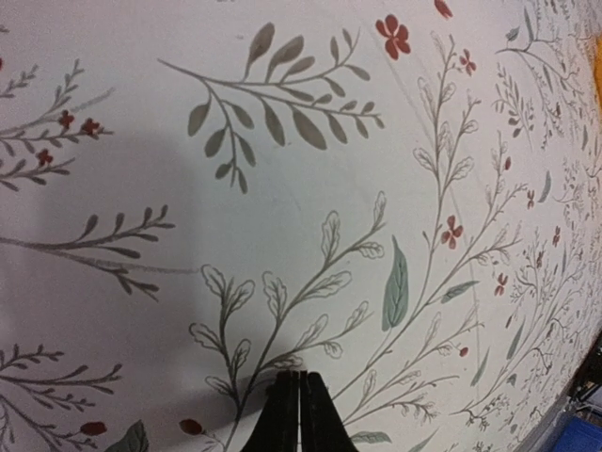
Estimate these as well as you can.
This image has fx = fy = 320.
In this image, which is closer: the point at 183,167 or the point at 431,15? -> I'd say the point at 183,167.
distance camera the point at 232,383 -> That's 8.7 cm.
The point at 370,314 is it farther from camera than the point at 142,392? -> yes
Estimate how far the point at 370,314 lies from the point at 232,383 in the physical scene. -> The distance is about 5.1 cm.
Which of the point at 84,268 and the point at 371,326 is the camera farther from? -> It's the point at 371,326.
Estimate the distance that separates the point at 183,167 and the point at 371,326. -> approx 8.1 cm
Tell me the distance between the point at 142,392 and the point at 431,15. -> I get 16.7 cm.
